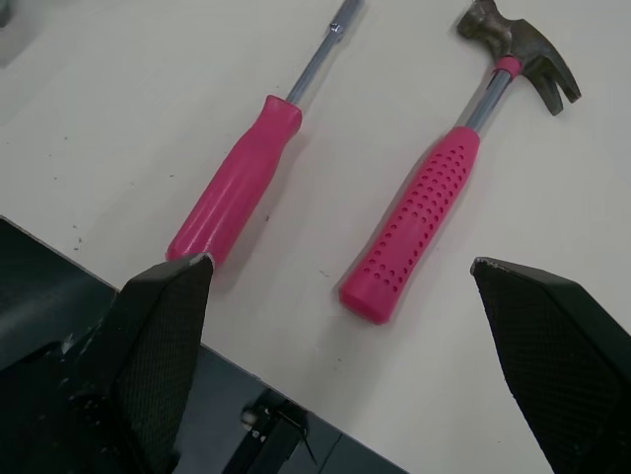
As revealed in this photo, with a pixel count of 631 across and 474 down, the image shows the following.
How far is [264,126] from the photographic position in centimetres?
16.2

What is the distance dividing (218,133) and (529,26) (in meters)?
0.170

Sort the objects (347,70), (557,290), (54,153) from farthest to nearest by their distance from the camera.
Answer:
(347,70) > (54,153) > (557,290)

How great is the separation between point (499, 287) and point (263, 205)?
108mm

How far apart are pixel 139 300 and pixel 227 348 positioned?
3.67 inches

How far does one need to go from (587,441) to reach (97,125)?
19.6cm

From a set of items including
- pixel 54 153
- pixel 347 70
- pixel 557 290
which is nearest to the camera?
pixel 557 290

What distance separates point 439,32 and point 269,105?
112mm

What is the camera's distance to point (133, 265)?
159 mm

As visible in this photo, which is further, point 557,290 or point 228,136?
point 228,136

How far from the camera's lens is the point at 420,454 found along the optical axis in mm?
150

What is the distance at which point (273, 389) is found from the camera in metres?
0.158

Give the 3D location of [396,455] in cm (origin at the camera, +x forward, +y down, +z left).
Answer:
(15.0, 8.4, -3.3)

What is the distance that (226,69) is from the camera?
0.186 meters

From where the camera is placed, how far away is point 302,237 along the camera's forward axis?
170 millimetres

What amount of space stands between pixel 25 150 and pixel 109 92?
0.043m

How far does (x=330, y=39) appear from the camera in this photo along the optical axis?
0.630ft

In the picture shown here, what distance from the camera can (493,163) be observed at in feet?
0.621

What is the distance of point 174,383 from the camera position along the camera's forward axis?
75mm

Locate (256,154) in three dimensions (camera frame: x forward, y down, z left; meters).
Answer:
(0.157, -0.035, 0.023)

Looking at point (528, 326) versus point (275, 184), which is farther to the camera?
point (275, 184)

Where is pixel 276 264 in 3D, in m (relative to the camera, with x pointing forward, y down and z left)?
(0.165, 0.010, 0.016)

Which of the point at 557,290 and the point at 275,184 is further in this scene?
the point at 275,184
